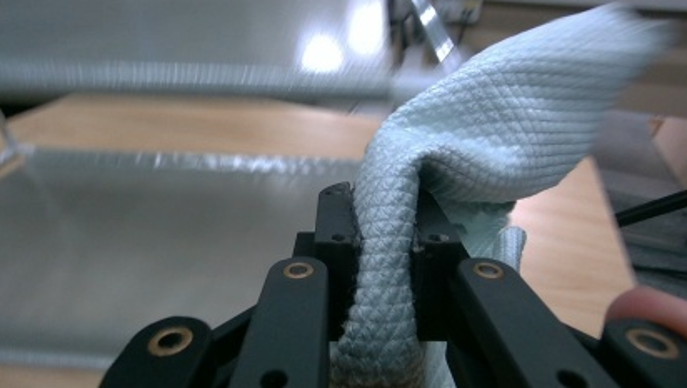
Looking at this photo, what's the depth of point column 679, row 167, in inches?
62.5 inches
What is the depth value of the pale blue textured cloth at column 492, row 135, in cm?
9.7 centimetres
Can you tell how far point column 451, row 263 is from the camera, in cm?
7.7 centimetres
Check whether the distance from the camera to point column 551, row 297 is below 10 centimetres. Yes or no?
no
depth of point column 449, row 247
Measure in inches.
3.0 inches
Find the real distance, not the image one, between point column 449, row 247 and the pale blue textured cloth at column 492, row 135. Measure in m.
0.038 metres
